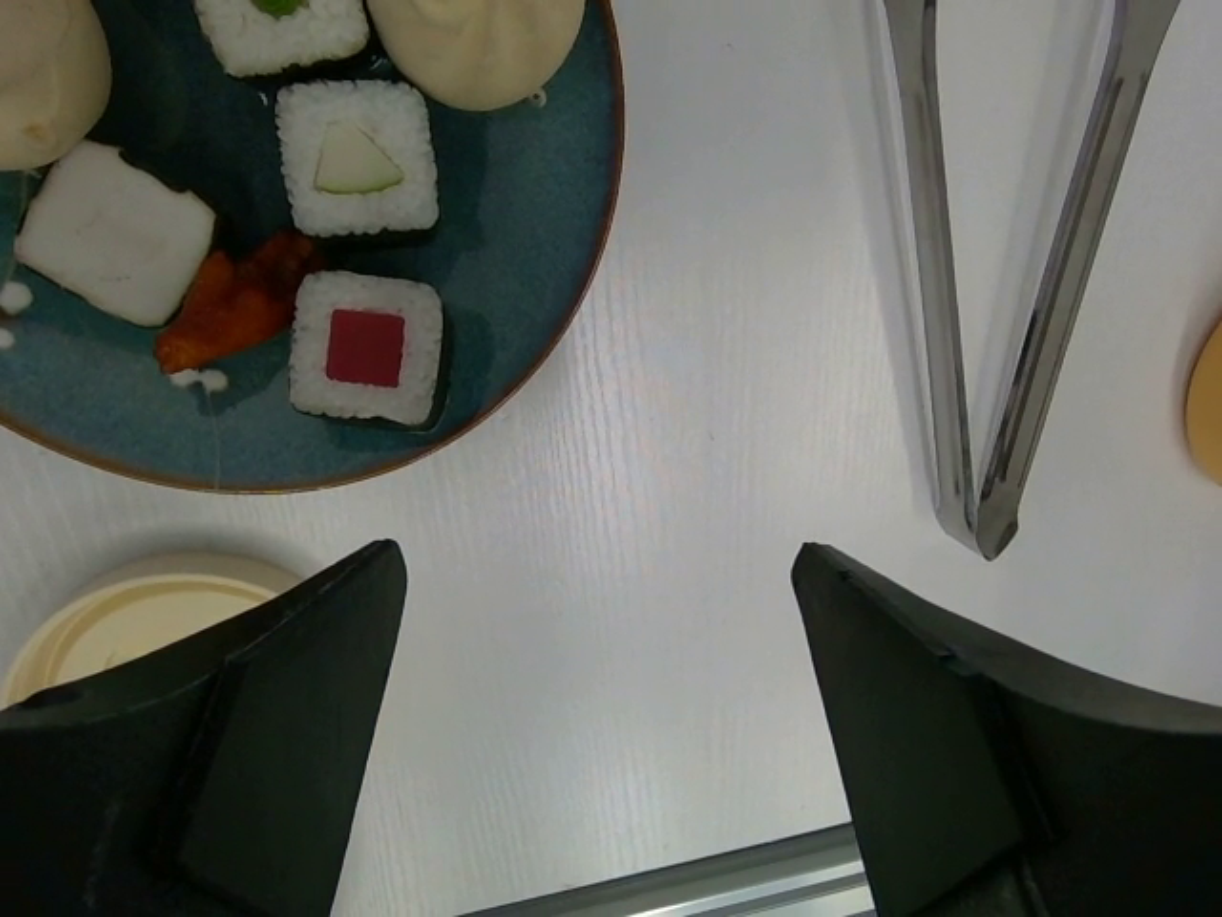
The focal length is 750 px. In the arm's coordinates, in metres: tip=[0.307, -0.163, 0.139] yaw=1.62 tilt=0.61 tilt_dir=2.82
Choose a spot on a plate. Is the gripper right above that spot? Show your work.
Plate: at (527, 172)
Where the gripper would land: (520, 412)
Error right in the picture ≈ 0.001 m
Error up in the picture ≈ 0.080 m
Picture right, in the arm's axes = (cos(yaw), sin(yaw)) = (cos(1.62), sin(1.62)) = (-0.049, 0.999)
Picture up, in the arm's axes = (-sin(yaw), cos(yaw)) = (-0.999, -0.049)
Move = error right × picture right + error up × picture up = 0.001 × (-0.049, 0.999) + 0.080 × (-0.999, -0.049) = (-0.080, -0.003) m
Target = tip + move = (0.307, -0.163) + (-0.080, -0.003) = (0.227, -0.166) m
Distance to move = √((-0.080)² + (-0.003)²) = 0.080 m
Lined up (within 0.02 m)? 0.080 ≥ 0.02, so no
